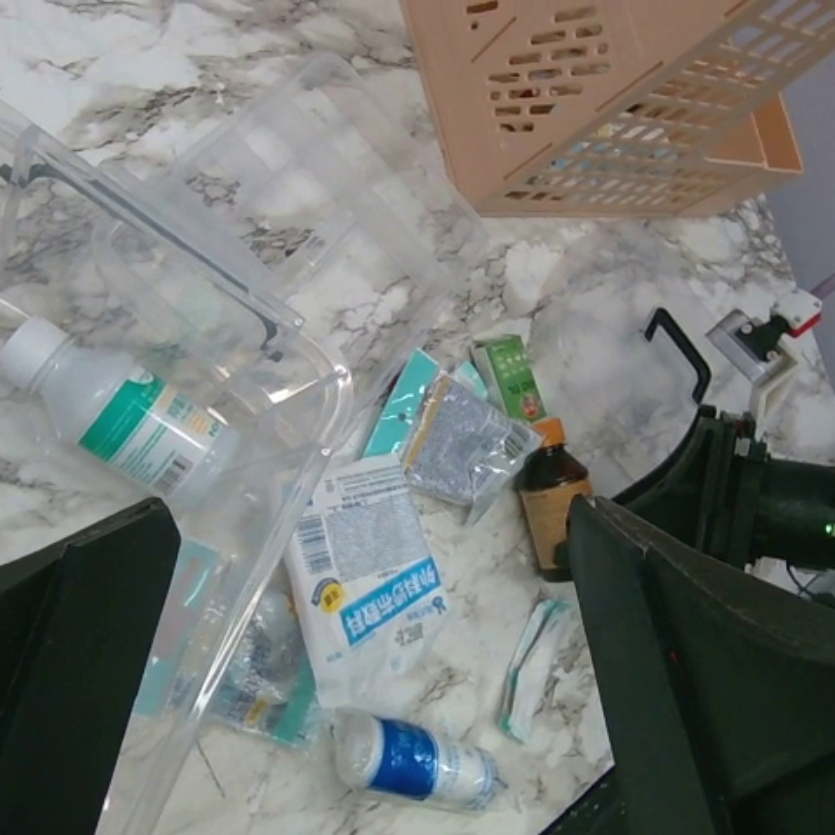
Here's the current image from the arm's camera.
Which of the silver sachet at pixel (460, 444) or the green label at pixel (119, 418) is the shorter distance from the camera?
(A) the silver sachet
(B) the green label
(B) the green label
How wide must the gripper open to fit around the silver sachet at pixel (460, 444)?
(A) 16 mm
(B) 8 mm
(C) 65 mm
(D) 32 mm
(C) 65 mm
